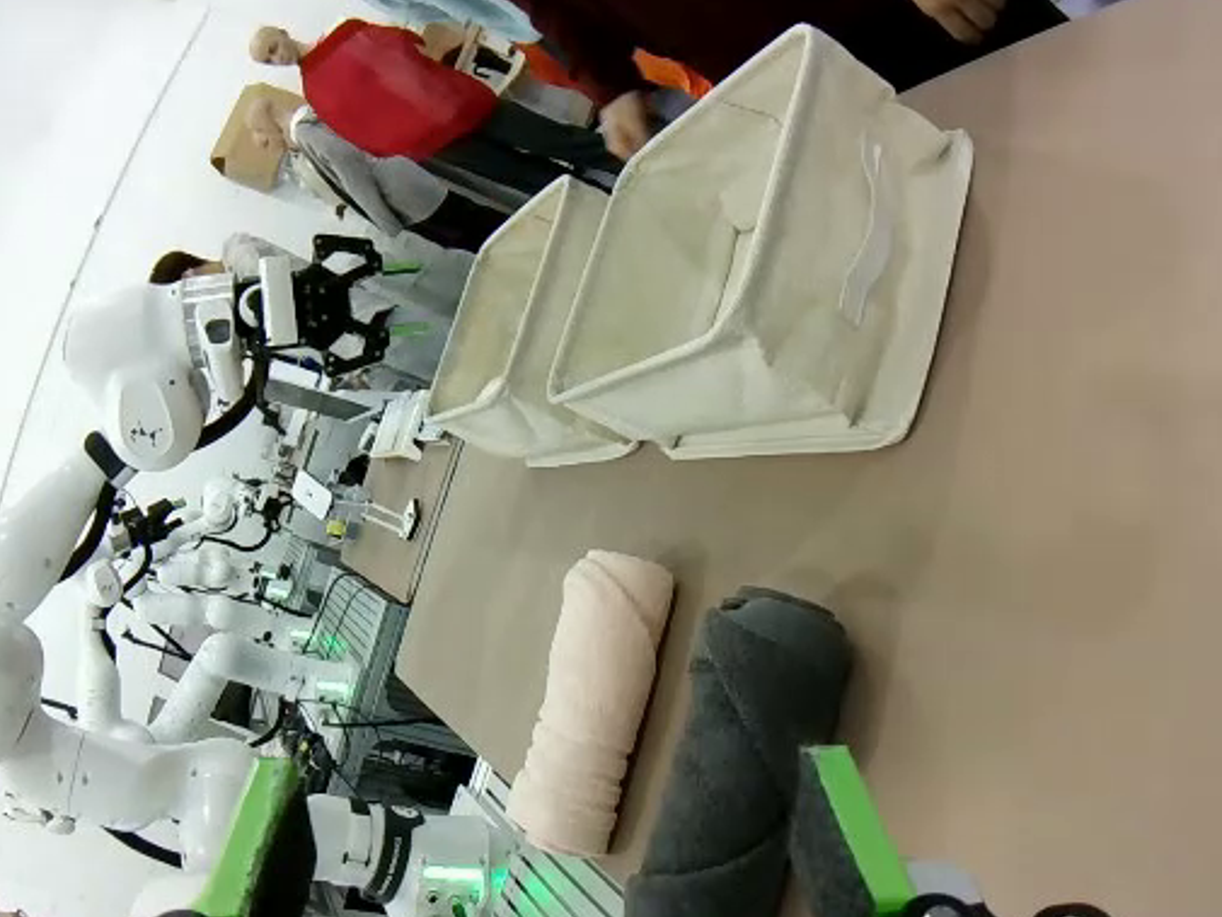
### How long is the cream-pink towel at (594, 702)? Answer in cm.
At full length, the cream-pink towel at (594, 702) measures close to 21.2 cm.

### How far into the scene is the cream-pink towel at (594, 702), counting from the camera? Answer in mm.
The cream-pink towel at (594, 702) has a depth from the camera of 593 mm.

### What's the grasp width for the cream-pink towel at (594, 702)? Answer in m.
For the cream-pink towel at (594, 702), the width is 0.073 m.

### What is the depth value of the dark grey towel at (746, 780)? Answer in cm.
Looking through the camera, the dark grey towel at (746, 780) is about 41.5 cm away.

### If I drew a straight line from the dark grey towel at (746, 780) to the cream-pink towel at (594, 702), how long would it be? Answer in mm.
The dark grey towel at (746, 780) and the cream-pink towel at (594, 702) sit about 191 mm from each other.

